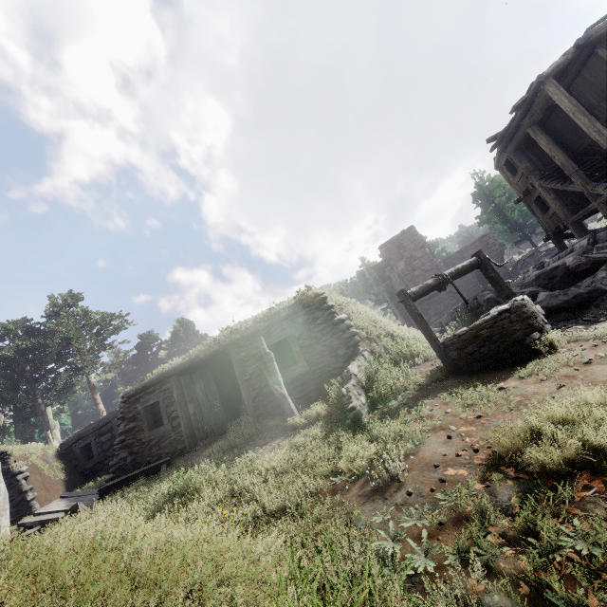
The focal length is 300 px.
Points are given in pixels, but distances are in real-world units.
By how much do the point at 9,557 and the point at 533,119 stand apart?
2047 cm

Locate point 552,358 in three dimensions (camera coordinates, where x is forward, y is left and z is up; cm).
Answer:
(453, -371, -83)

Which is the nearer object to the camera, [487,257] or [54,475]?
[487,257]

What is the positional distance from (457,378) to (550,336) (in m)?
1.62

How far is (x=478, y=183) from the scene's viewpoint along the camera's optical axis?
34.2m

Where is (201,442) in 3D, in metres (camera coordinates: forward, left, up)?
(9.45, 3.17, -4.32)

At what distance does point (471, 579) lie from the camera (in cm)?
186

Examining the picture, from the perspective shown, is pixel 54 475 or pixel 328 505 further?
pixel 54 475

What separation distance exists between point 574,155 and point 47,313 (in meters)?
37.0

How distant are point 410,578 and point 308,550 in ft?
3.18

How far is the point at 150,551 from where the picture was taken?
7.12 ft

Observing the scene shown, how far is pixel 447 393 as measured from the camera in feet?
15.9

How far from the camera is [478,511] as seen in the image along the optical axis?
8.02ft

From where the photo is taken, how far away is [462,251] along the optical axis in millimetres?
30672

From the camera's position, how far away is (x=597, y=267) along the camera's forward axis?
749 cm

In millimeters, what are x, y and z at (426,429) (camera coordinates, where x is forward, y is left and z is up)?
(4098, -1658, -1697)

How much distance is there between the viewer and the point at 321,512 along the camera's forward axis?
3.28 metres

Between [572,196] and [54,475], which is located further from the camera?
[572,196]

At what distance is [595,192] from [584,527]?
674 inches

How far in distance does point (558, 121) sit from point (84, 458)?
29.0 m

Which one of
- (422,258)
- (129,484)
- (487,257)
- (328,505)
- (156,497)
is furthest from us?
(422,258)

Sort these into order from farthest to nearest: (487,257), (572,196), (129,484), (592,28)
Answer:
1. (572,196)
2. (592,28)
3. (129,484)
4. (487,257)

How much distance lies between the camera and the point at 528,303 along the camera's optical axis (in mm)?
5441
